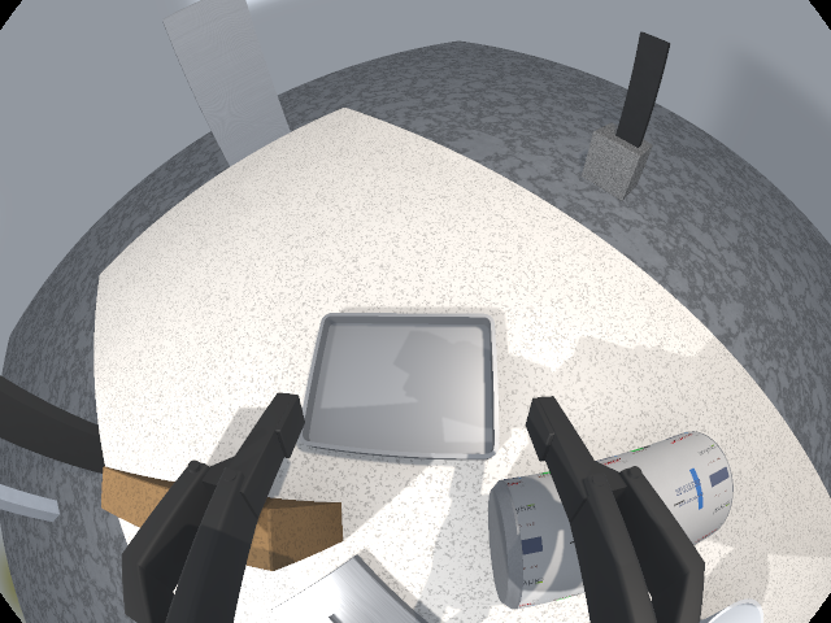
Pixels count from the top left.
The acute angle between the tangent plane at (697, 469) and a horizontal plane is 24°.
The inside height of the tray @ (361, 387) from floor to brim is 1.0 cm.
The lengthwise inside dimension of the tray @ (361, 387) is 11.2 cm.
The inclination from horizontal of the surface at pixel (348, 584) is 0°.
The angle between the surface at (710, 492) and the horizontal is 0°.
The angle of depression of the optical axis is 58°.
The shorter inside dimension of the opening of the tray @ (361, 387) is 8.6 cm.
